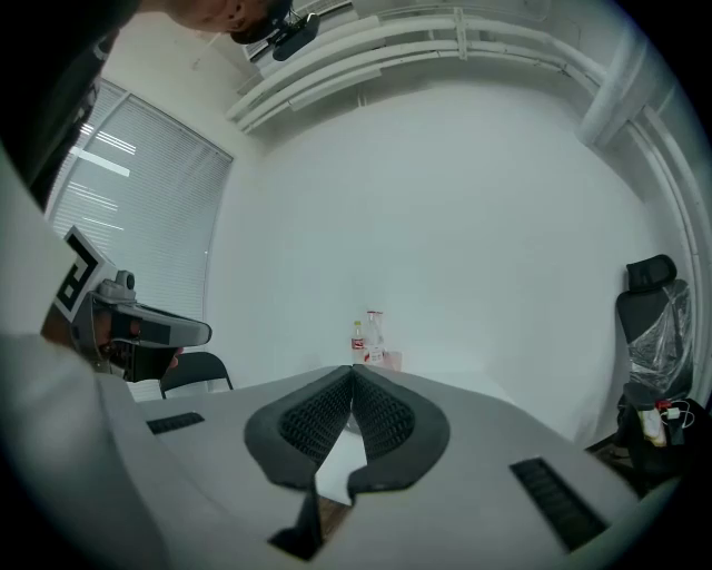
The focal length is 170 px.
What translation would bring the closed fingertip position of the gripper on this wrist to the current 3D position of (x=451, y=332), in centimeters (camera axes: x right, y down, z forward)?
(41.8, 15.6, 54.1)

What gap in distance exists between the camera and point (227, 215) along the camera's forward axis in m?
1.126

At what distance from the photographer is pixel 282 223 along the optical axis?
1083mm

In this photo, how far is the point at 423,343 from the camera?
2.245 feet

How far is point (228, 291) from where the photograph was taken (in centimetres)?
110.0

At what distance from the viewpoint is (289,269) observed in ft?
3.259

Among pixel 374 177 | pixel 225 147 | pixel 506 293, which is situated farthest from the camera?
pixel 225 147

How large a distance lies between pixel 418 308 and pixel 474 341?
28.3 cm

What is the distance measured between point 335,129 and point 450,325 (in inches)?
61.11

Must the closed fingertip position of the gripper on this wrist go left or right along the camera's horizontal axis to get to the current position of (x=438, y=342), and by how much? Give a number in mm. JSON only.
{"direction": "right", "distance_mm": 370}

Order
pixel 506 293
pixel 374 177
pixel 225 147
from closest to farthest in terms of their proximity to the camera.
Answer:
pixel 506 293 < pixel 374 177 < pixel 225 147

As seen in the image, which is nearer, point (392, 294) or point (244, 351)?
point (392, 294)

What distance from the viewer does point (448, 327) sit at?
25.73 inches

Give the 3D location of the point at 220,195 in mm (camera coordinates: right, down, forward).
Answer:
(-1108, -728, 1076)

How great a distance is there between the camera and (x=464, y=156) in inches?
27.08

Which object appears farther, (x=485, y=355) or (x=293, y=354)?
(x=293, y=354)

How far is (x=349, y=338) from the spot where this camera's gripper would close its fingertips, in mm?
732

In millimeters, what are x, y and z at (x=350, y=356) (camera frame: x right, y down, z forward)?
(-20, 363, 792)

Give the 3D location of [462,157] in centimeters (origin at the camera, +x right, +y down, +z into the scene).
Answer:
(58.1, -68.2, 69.2)

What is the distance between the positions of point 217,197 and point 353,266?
1.289 meters

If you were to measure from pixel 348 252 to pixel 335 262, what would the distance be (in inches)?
3.54

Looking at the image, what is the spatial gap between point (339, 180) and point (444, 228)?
684 millimetres

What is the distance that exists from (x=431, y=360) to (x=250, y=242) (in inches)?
56.54

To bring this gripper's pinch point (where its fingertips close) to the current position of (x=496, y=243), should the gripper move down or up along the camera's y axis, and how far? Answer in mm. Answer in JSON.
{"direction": "up", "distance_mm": 232}

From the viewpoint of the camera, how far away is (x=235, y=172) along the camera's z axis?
1.171 metres

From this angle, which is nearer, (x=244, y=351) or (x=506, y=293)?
(x=506, y=293)

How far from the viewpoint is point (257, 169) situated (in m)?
1.359
